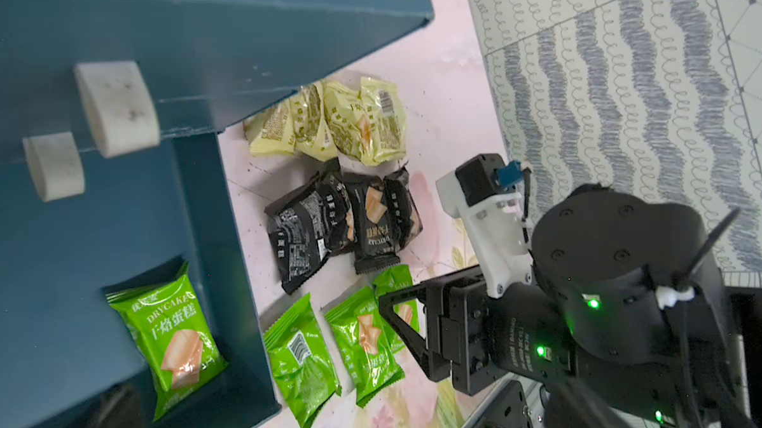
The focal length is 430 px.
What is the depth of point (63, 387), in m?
0.24
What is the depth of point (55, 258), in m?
0.24
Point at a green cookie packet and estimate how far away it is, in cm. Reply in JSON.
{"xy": [301, 363], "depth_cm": 32.3}
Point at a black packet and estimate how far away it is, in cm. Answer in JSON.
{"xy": [407, 226], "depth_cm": 41.7}
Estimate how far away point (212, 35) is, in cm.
10.6
